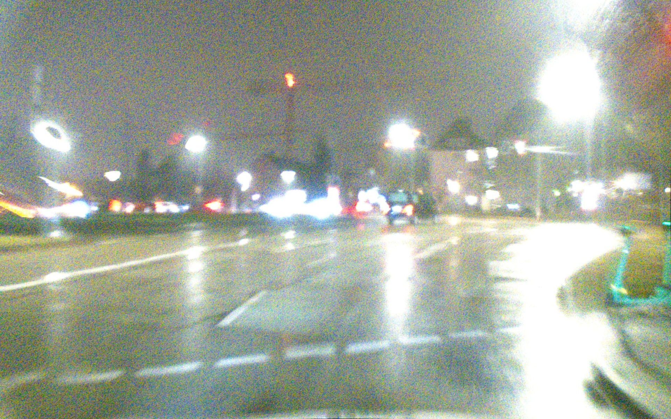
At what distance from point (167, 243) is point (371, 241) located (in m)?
6.87

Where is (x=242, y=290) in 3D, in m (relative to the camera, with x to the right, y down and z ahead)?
(-1.66, 1.35, 9.45)

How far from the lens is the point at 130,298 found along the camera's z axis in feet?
27.0

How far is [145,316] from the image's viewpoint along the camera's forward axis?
709 centimetres

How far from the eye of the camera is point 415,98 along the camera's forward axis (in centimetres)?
4525

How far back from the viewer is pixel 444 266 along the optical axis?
1298cm

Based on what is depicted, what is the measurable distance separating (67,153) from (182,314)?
22445mm

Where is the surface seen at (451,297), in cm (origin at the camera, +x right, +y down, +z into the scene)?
(177, 140, 905)

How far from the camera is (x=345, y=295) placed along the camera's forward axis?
9.05m

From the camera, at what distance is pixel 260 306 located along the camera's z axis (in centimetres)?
797

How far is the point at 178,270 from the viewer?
11.8m

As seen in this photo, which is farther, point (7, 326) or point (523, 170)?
point (523, 170)

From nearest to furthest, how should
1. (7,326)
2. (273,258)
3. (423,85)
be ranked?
1. (7,326)
2. (273,258)
3. (423,85)

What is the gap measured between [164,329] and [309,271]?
5571 mm

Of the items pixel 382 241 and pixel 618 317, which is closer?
pixel 618 317

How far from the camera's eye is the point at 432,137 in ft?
149

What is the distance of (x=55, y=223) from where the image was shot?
26.5 meters

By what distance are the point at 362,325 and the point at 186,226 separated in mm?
21136

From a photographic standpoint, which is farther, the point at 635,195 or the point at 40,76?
the point at 635,195

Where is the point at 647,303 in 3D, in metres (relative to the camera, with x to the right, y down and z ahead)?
(4.26, 1.29, 7.84)

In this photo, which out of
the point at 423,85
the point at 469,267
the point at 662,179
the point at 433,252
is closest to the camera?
the point at 469,267

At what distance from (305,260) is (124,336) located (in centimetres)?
788

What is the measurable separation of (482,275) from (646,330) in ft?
16.6
